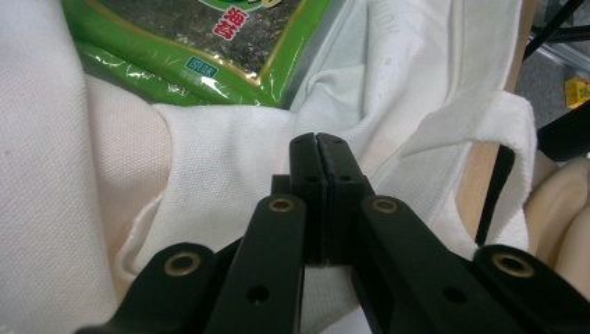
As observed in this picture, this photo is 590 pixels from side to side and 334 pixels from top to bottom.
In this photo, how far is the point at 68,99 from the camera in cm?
8.6

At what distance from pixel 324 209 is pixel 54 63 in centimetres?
9.0

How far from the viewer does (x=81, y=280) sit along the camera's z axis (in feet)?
0.250

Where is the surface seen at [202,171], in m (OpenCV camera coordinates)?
(-0.031, 0.002, 0.100)

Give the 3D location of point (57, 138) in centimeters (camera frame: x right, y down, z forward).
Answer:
(-6.4, -0.8, 8.1)

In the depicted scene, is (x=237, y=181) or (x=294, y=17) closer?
(x=237, y=181)

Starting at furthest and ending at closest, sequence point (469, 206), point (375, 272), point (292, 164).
point (469, 206) > point (292, 164) > point (375, 272)

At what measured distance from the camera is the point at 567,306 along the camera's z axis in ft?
0.164

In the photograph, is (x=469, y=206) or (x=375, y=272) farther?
(x=469, y=206)

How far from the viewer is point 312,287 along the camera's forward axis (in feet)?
0.274

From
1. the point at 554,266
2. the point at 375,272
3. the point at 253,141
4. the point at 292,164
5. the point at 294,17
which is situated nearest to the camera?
the point at 375,272

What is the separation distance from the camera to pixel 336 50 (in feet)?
0.564

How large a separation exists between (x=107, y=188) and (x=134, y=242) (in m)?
0.019

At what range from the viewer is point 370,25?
0.545 ft

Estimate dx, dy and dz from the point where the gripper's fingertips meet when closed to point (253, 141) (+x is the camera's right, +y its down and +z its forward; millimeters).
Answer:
(-20, -5, 8)

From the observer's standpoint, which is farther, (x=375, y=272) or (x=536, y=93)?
(x=536, y=93)

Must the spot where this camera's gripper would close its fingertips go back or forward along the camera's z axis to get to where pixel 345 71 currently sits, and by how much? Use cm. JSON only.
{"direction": "forward", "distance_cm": 4.5}

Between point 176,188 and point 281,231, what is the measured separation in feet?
0.149

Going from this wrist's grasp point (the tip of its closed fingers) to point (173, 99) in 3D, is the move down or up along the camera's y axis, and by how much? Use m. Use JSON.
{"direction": "up", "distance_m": 0.026}

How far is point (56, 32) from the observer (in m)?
0.095

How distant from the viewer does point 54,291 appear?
0.073 meters

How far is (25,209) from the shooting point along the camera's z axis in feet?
0.232

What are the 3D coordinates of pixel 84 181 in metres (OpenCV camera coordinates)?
(-0.059, 0.004, 0.083)

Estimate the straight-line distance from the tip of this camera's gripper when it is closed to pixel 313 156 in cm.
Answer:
1.4

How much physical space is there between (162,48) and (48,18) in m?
0.040

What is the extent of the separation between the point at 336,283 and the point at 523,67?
1306 mm

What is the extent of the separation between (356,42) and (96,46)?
5.02 inches
